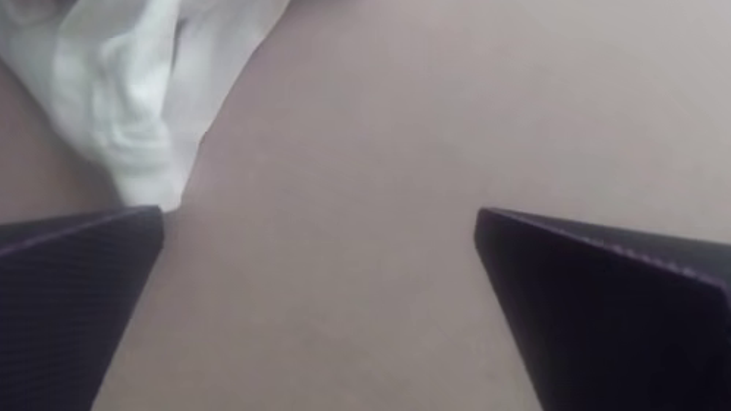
Relative to the camera, the spot at [350, 41] sits at a depth of 219 mm.
From the lens, the spot at [551, 117] is about 211 mm away.
Measured from the camera, the spot at [451, 398] is 209 mm away.
The depth at the spot at [476, 307] is 210 mm.
Along the camera's viewing axis, the spot at [374, 130] is 217 mm out.
